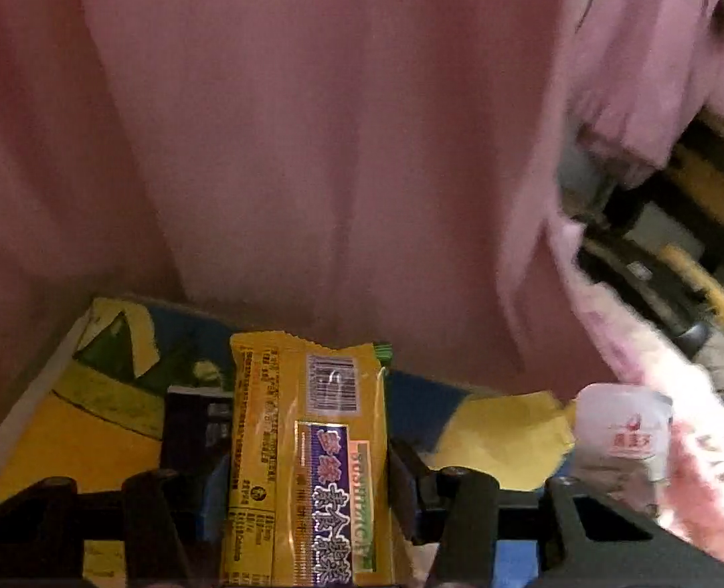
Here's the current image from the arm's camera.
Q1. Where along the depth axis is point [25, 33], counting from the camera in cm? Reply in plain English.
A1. Seen from the camera, point [25, 33] lies at a depth of 19.9 cm.

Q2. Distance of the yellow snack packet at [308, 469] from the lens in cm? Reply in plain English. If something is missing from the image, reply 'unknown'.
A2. The scene depth at the yellow snack packet at [308, 469] is 12.3 cm.

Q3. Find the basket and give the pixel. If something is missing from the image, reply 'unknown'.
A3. unknown

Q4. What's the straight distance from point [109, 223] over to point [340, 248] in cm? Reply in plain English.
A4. Going straight from point [109, 223] to point [340, 248] covers 15.5 cm.

